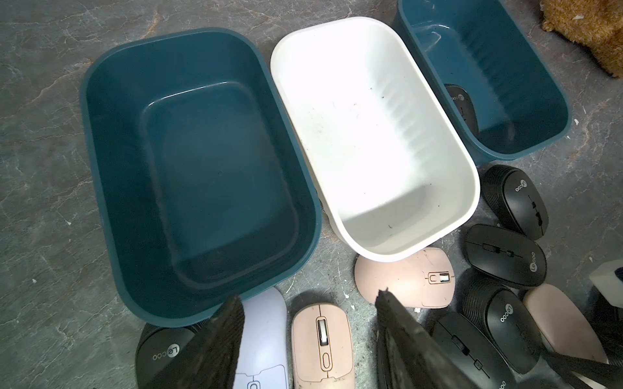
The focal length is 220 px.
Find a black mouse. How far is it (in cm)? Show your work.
Location: (509, 257)
Edges: (496, 278), (515, 232)
Size in the image = √((515 - 496)² + (278 - 232)²) = 50 px
True size ≈ 5.7 cm
Distance = focal length · true size / size in the image = 220 · 5.7 / 50 = 25.1 cm
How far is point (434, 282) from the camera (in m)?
0.224
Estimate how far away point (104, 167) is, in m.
0.181
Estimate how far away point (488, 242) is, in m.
0.259
